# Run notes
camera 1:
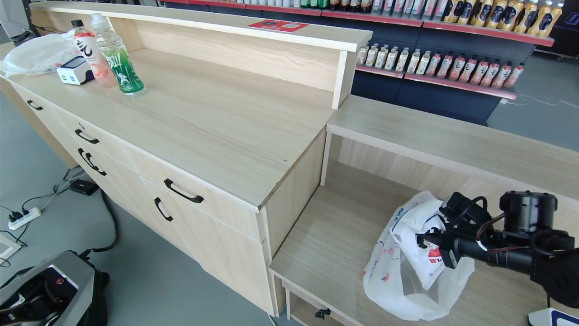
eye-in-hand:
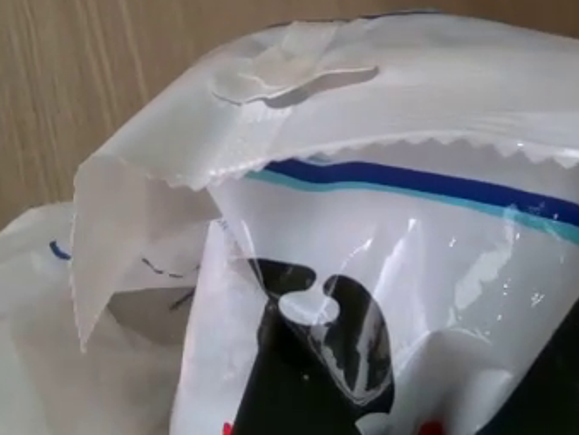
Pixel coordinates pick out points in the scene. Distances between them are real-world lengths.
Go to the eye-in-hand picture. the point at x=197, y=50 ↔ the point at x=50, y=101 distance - 7.7 cm.
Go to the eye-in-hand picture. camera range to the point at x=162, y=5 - 30.2 cm.
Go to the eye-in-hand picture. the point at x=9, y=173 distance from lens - 27.8 cm.
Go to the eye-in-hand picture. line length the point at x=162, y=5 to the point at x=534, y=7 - 20.7 cm.
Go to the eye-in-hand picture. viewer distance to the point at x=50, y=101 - 28.7 cm.
